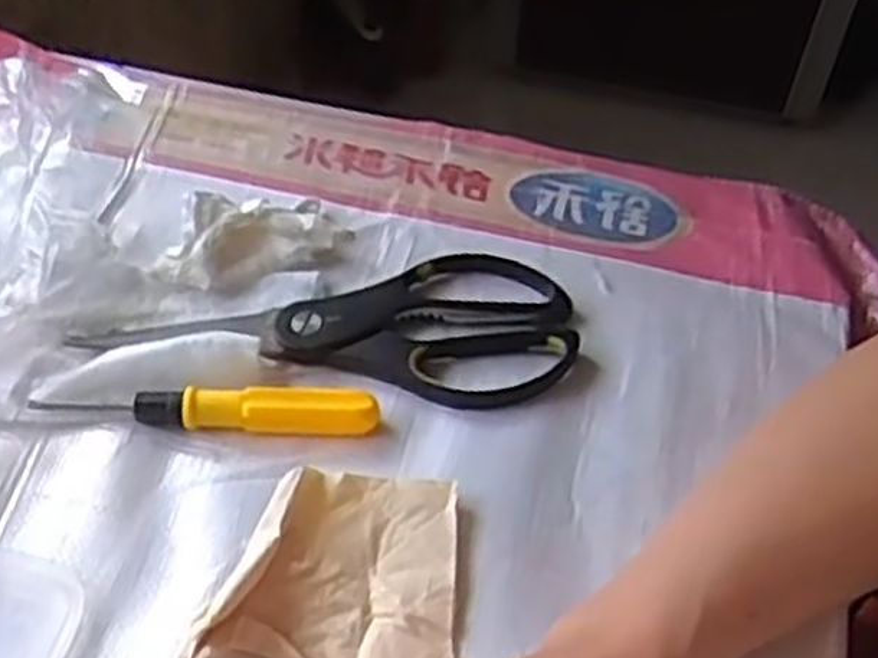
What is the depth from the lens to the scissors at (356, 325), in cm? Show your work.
Opposite edges: (68, 341), (581, 338)
Physical size across the view ≈ 23.2 cm
Apparent size = √((581 − 68)² + (341 − 338)²) = 513 px
Focal length ≈ 1090 px
Depth = focal length × physical size ÷ apparent size = 1090 × 23.2 ÷ 513 = 49.3 cm
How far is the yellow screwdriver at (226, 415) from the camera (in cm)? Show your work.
Opposite edges: (27, 406), (379, 406)
Physical size across the view ≈ 14.8 cm
Apparent size = 379 − 27 = 352 px
Depth = focal length × physical size ÷ apparent size = 1090 × 14.8 ÷ 352 = 45.8 cm
